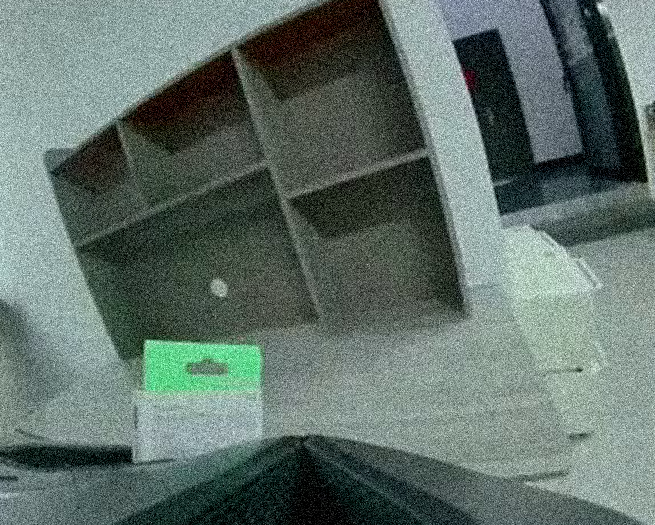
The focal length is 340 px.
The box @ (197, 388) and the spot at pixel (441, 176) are 45.9 cm apart.
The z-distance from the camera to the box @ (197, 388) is 16.9 cm.
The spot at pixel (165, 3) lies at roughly 64.2 cm from the camera.
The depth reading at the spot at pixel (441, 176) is 50.6 cm.
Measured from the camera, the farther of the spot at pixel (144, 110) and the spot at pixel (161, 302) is the spot at pixel (161, 302).
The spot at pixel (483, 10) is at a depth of 311.2 cm.
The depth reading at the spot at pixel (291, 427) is 41.3 cm.
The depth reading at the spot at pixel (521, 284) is 99.2 cm.
